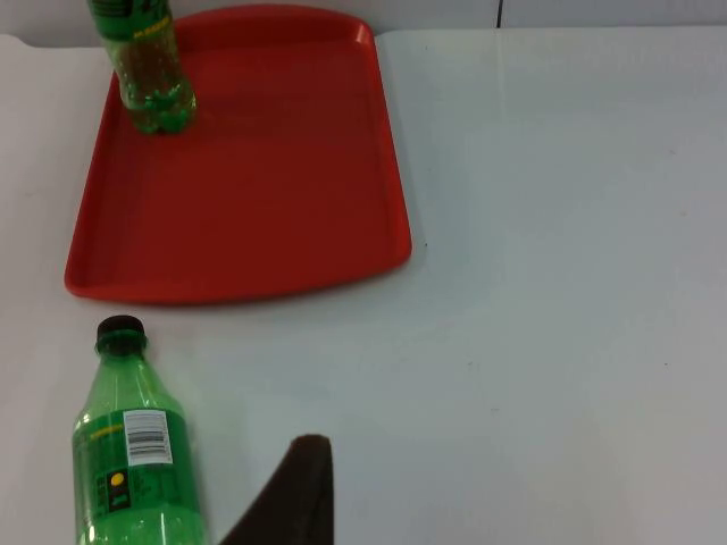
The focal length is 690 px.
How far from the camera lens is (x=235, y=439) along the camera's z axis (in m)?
0.43

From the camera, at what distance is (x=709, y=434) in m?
0.42

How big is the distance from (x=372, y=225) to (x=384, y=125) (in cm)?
11.9

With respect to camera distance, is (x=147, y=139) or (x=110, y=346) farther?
(x=147, y=139)

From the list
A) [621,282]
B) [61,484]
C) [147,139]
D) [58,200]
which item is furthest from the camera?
[147,139]

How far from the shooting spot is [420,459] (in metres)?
0.42

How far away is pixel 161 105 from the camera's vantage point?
0.62 m

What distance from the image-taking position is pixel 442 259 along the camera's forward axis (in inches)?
20.57

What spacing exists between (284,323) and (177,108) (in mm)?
257

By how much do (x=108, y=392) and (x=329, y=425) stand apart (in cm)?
13.4

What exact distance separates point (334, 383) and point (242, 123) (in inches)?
11.82

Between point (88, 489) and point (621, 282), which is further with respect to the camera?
point (621, 282)

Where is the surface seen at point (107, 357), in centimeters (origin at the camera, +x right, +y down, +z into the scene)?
(-16.0, 4.1, 43.8)

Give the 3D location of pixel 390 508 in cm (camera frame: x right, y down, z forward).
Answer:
(1.6, 12.4, 40.0)

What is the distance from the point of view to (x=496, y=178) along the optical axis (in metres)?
0.58

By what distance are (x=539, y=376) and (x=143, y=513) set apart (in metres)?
0.25

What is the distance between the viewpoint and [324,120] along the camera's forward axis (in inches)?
25.12

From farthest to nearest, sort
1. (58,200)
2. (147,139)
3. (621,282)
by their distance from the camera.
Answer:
(147,139) → (58,200) → (621,282)

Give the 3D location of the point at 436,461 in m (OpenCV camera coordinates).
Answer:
(0.045, 0.102, 0.417)

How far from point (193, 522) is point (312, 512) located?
0.31m

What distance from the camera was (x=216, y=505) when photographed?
0.41 metres

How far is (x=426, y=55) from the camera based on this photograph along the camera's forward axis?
0.70 m

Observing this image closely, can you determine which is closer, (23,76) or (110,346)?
(110,346)
